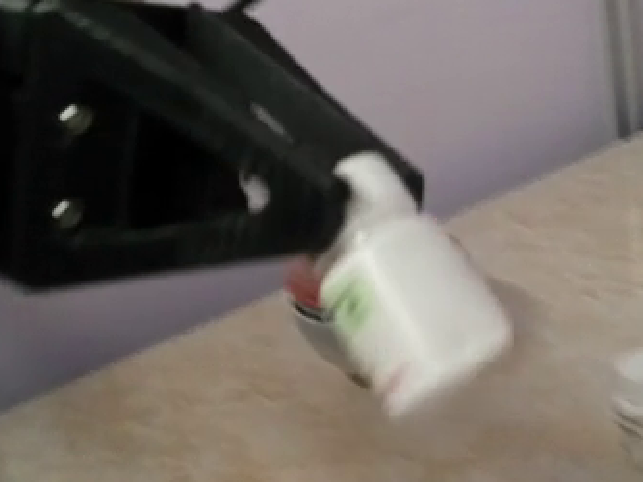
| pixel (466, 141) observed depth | 907mm |
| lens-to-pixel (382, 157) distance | 211mm |
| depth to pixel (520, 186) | 883mm |
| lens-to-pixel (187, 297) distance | 817mm |
